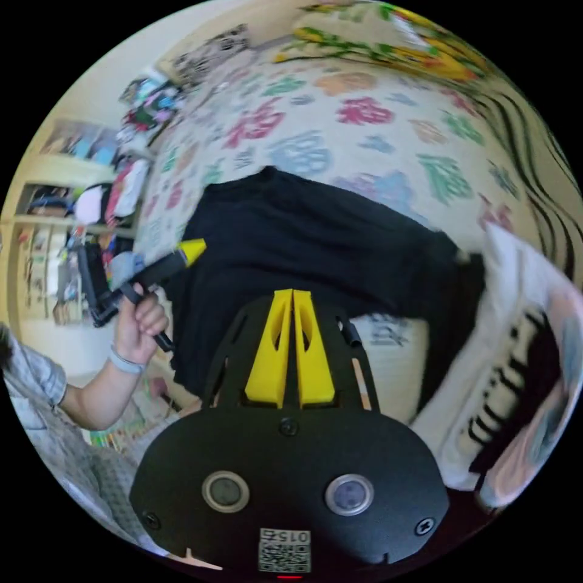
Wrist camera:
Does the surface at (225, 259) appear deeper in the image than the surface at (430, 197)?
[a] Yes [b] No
[a]
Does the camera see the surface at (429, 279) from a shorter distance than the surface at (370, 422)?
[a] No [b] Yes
[a]
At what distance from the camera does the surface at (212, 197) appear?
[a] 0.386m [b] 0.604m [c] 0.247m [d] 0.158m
[a]
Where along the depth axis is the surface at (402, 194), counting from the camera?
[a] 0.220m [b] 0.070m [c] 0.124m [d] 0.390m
[a]
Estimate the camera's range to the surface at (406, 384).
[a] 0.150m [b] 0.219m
[b]
